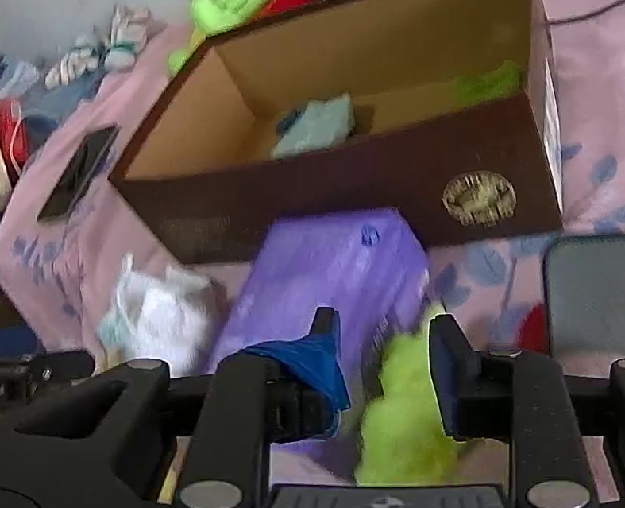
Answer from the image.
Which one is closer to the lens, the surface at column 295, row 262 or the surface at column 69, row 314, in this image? the surface at column 295, row 262
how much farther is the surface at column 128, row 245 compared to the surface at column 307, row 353 507 millimeters
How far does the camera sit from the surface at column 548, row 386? 81 millimeters
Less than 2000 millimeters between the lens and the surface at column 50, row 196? yes
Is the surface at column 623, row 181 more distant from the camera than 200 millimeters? yes
